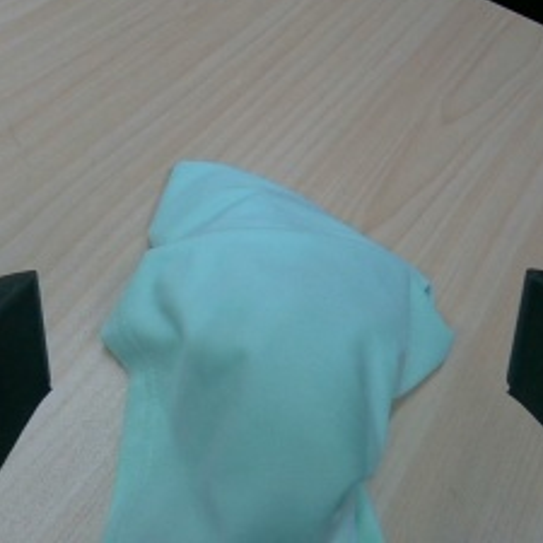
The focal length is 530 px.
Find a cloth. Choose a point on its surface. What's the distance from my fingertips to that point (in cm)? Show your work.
Where the fingertips would meet: at (281, 288), depth ≈ 11.4 cm
Cloth: at (269, 351), depth ≈ 14.0 cm
Ahead = object depth − fingertip depth = 14.0 − 11.4 = 2.6 cm
Right of the fingertips ≈ -0.1 cm
Down from the fingertips ≈ 1.8 cm
Distance = √(ahead² + right² + down²) = √(2.6² + (-0.1)² + 1.8²) = 3.2 cm
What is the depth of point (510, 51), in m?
0.320
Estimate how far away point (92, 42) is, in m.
0.291
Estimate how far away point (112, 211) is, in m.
0.233
